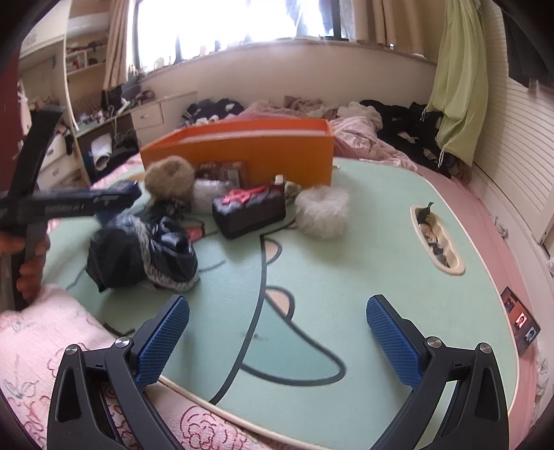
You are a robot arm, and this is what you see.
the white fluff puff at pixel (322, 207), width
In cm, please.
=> approx. 4.1 cm
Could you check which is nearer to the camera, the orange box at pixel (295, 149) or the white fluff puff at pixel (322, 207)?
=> the white fluff puff
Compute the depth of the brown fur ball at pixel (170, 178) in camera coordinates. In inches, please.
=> approx. 7.0 in
